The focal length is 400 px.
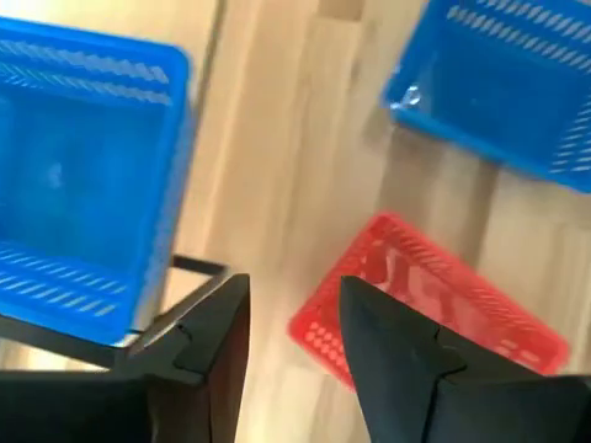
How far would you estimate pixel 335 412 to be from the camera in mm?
343

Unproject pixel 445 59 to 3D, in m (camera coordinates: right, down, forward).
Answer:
(0.125, -0.136, 0.345)

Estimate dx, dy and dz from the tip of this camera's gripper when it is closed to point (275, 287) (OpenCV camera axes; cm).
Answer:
(-2.0, 3.8, 24.0)

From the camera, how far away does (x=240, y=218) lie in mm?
353

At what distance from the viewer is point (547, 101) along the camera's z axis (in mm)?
338

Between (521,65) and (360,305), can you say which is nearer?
(360,305)

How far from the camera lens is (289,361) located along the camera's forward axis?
0.347 metres

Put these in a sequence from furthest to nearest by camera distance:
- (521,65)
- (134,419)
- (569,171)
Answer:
(521,65), (569,171), (134,419)

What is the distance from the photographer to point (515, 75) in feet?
1.118

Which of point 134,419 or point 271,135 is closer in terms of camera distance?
point 134,419

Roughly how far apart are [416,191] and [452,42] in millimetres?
129

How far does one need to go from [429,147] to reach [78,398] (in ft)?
1.139

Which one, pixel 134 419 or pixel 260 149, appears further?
pixel 260 149

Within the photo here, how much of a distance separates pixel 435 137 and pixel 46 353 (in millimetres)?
406

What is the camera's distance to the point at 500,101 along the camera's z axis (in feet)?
1.118

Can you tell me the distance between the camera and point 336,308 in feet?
1.095

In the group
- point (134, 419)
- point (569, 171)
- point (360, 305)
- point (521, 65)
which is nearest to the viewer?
point (134, 419)

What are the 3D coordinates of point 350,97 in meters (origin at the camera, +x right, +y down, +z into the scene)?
(0.047, -0.107, 0.350)

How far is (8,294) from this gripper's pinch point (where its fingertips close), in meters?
0.132

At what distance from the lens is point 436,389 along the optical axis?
0.060 m

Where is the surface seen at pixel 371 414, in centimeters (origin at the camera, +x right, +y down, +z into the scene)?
(1.6, 4.0, 8.4)

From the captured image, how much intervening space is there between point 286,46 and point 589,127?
247 mm

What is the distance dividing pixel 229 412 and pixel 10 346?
40.4 cm

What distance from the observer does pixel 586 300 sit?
333mm

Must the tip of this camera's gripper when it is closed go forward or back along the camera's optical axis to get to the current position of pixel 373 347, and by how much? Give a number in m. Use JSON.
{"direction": "back", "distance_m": 0.028}

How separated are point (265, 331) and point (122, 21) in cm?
31.8

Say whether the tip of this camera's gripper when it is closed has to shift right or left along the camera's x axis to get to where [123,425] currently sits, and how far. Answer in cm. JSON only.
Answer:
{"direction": "left", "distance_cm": 1.7}
